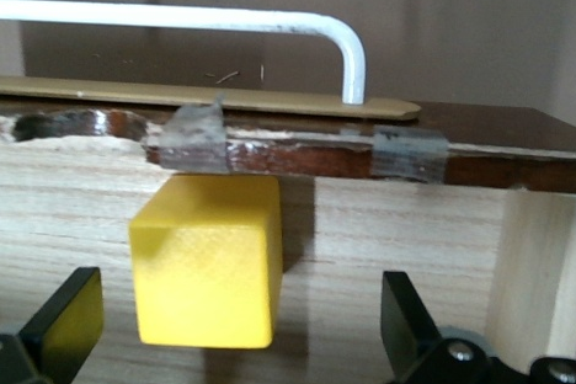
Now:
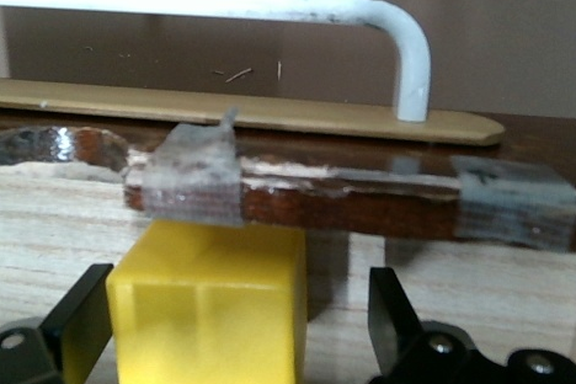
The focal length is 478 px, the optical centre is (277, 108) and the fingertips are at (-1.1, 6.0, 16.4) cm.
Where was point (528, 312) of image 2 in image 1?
[457, 259]
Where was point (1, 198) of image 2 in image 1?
[34, 176]
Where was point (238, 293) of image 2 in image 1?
[226, 233]
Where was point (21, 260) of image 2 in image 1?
[49, 227]
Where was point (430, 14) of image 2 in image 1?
[388, 24]
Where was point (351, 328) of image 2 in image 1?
[318, 276]
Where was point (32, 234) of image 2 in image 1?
[59, 205]
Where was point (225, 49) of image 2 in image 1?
[214, 55]
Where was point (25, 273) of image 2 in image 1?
[52, 239]
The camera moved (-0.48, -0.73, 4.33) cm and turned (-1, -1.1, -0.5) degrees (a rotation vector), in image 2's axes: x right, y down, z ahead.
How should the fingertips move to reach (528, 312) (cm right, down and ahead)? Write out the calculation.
Match in image 1: (457, 259)
Lens distortion: small
With the camera's turn undone = (457, 259) rotated by (1, 1.1, 0.5) degrees = (465, 253)
Shift in x = 465 - 528 = -63 px
Pixels from centre = 465 - 277 = 188 px
Depth = (focal length · move right - pixels from centre · move ahead) / shift = (478 · (-0.48) - 188 · 4.33) / (-63) = (-229.44 - 814.04) / (-63) = -1043.48 / (-63) = 16.6 cm
Right of the camera = (x - centre x) · depth / focal length = (528 - 277) · 16.6 / 478 = 8.7 cm
Down from the camera = (y - centre y) · depth / focal length = (312 - 108) · 16.6 / 478 = 7.1 cm
Offset = (right, down, depth) - fingertips = (8.7, 7.1, 16.6) - (-1.1, 6.0, 16.4) = (9.8, 1.1, 0.2) cm
Would closing now pinch that exact spot? no
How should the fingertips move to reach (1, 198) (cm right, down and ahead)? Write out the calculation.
Match in image 1: (34, 176)
Lens distortion: small
With the camera's turn undone = (34, 176) rotated by (1, 1.1, 0.5) degrees = (45, 165)
Shift in x = 45 - 1 = 44 px
Pixels from centre = 45 - 277 = -232 px
Depth = (focal length · move right - pixels from centre · move ahead) / shift = (478 · (-0.48) - (-232) · 4.33) / 44 = (-229.44 - (-1004.56)) / 44 = 775.12 / 44 = 17.6 cm
Right of the camera = (x - centre x) · depth / focal length = (1 - 277) · 17.6 / 478 = -10.2 cm
Down from the camera = (y - centre y) · depth / focal length = (198 - 108) · 17.6 / 478 = 3.3 cm
Offset = (right, down, depth) - fingertips = (-10.2, 3.3, 17.6) - (-1.1, 6.0, 16.4) = (-9.1, -2.7, 1.2) cm
Would closing now pinch that exact spot? no
